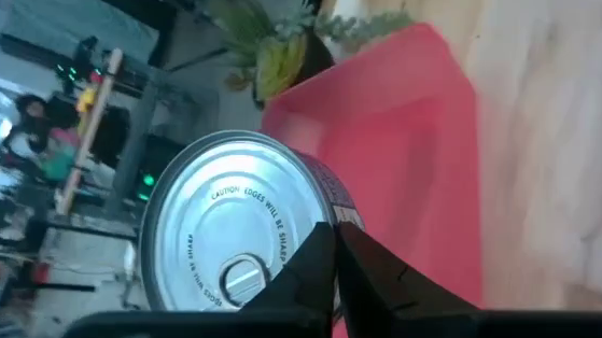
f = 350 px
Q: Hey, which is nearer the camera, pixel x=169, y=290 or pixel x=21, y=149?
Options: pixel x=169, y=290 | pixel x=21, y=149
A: pixel x=169, y=290
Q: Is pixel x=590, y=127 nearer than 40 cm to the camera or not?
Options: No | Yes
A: Yes
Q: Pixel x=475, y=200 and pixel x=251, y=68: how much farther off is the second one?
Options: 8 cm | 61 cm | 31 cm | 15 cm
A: 15 cm
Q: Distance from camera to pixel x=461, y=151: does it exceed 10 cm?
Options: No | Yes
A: Yes
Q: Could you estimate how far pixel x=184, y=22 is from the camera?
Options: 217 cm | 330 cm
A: 330 cm
